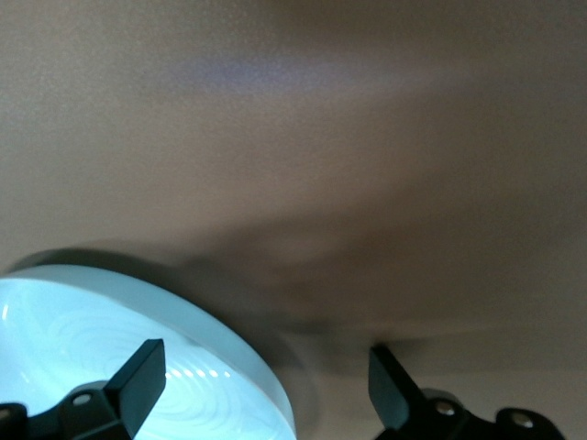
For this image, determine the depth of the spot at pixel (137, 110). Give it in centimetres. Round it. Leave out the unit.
11
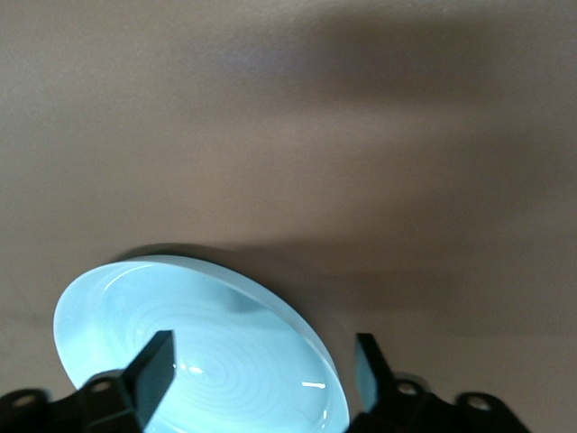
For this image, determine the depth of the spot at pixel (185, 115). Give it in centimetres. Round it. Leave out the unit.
15
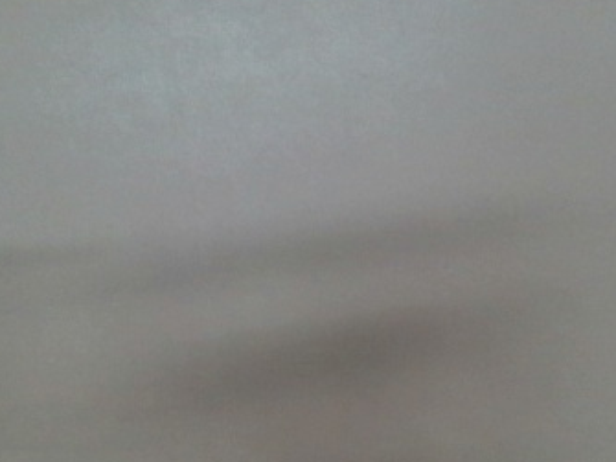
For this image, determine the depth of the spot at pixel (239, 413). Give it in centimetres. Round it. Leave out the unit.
59
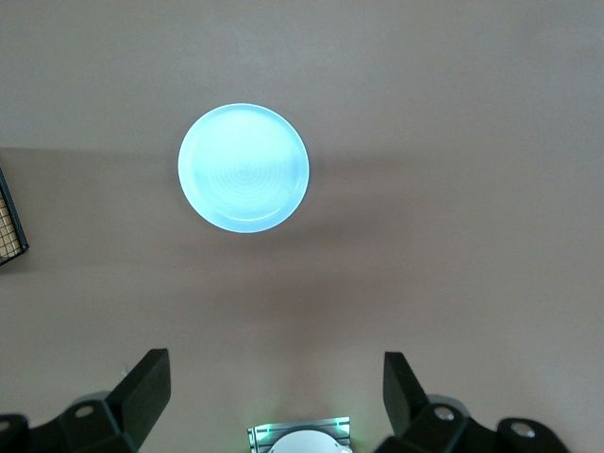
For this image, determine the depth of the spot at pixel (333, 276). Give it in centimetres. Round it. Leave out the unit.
60
